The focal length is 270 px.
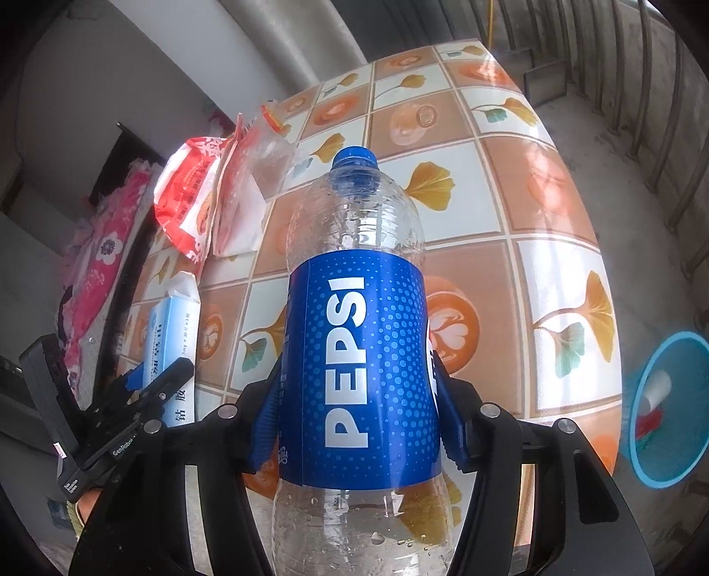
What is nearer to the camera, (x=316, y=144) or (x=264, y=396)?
(x=264, y=396)

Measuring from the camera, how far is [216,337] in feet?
0.676

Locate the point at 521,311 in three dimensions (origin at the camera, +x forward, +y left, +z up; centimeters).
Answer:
(11.6, -7.7, -0.9)

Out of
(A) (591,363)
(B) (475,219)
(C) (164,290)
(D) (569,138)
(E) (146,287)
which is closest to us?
(A) (591,363)

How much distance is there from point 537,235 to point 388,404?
0.123 metres

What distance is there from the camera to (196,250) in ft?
0.908

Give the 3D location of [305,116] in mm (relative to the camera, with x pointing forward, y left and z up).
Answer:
(319, 81, 246)

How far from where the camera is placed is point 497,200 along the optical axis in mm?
145

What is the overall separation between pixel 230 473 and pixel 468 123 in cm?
25.6

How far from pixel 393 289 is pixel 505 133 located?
6.87 inches

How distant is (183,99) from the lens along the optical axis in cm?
106.7

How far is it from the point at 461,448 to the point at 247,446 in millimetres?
61

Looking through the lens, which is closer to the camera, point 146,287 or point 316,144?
point 316,144

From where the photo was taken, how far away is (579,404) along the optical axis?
89 mm

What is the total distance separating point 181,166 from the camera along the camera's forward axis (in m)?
0.244

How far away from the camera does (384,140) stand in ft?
0.705

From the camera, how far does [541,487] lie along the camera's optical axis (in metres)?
0.051

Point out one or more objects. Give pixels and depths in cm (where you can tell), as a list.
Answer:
- blue bin (665, 399)
- pepsi bottle (355, 355): 7.7 cm
